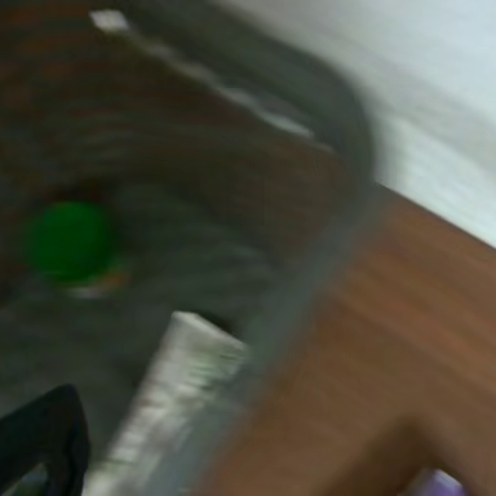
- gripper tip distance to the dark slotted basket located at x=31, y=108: 15.3 inches
